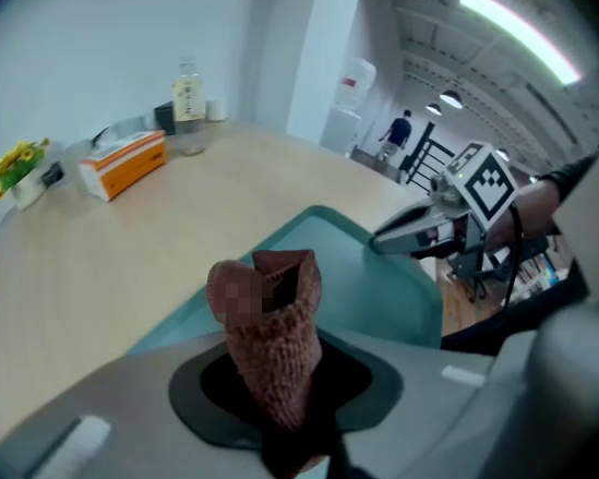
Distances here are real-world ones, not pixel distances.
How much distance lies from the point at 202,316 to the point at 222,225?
121mm

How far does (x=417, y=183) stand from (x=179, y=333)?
165.23 inches

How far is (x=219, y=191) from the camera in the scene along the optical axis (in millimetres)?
251

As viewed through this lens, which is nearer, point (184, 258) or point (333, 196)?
point (184, 258)

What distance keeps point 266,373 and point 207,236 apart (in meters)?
0.17

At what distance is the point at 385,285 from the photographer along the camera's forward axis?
7.91 inches

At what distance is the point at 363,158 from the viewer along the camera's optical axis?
11.357 feet

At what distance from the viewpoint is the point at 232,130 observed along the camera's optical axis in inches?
19.94

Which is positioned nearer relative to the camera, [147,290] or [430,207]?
[147,290]

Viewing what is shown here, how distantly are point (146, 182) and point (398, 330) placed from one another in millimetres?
459

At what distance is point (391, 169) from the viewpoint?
11.606ft

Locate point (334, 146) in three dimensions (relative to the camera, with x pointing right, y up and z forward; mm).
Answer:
(353, 913, 1504)

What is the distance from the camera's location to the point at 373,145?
3.69 meters

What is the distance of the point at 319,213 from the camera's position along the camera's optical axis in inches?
10.20

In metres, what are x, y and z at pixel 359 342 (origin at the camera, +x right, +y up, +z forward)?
(0.032, -0.053, 0.075)

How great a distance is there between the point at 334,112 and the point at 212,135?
51.97 inches

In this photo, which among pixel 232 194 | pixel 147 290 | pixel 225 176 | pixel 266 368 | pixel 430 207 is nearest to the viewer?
pixel 266 368

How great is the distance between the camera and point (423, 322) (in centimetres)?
17.6

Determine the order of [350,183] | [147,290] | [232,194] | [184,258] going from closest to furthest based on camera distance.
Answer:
[147,290] < [184,258] < [232,194] < [350,183]

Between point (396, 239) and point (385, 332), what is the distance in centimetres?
11.5

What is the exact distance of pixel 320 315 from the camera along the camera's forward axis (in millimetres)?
156

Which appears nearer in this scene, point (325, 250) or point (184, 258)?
point (184, 258)

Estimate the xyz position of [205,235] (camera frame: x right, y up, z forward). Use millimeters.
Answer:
(-117, 6, 187)
